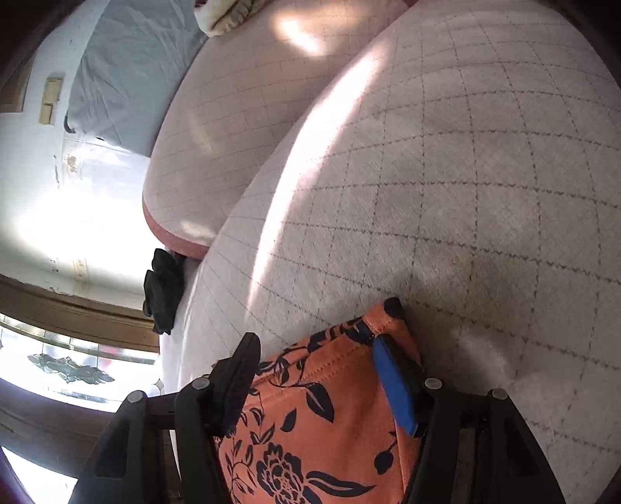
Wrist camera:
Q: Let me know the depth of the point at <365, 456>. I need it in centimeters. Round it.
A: 9
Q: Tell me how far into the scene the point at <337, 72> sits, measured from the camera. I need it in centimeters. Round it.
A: 24
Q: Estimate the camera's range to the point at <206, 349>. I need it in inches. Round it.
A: 14
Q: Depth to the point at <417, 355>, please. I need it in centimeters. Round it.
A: 10
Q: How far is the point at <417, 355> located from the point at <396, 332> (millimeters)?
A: 15
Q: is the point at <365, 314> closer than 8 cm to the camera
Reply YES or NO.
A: NO
